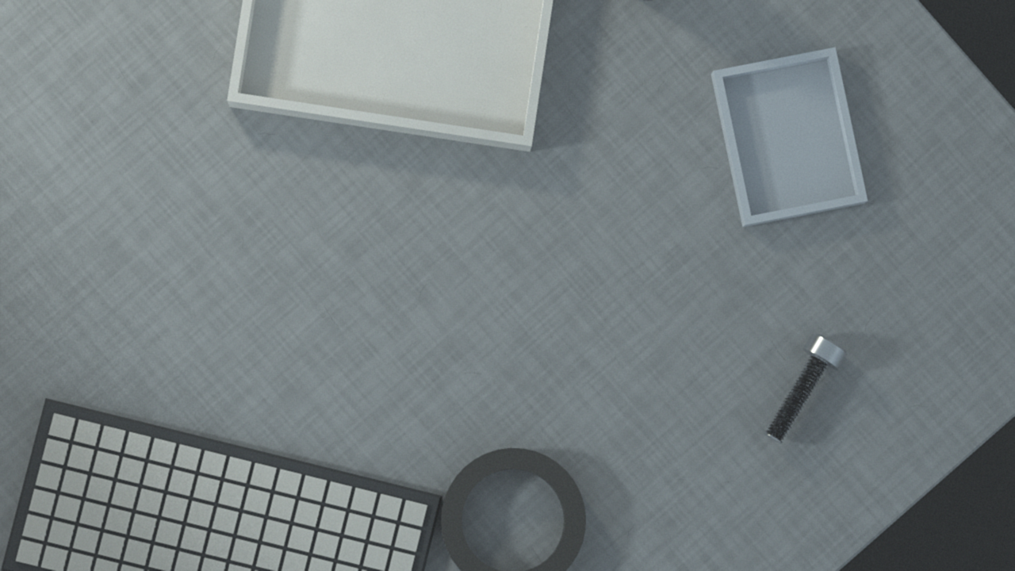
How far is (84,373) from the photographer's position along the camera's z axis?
2.22m

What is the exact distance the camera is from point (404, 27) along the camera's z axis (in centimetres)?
224.3

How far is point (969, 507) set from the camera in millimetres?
3145

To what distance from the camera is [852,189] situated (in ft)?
7.36

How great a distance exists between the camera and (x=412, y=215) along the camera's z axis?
87.96 inches

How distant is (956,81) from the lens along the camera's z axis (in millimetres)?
2256

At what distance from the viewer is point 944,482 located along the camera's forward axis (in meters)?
3.15

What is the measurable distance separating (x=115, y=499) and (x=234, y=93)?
0.31m

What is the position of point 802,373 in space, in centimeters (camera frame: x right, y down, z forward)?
(21.8, 6.5, 222.0)

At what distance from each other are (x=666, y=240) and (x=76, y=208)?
0.44m

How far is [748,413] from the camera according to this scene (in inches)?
87.76

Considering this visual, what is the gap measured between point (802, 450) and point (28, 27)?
0.66 m

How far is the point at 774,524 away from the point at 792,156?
27.5 cm

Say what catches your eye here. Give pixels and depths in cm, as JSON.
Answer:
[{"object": "keyboard", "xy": [201, 505], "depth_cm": 219.3}, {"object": "bolt", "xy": [806, 383], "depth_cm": 221.2}]

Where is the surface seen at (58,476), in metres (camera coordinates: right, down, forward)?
(-0.329, 0.140, 2.192)
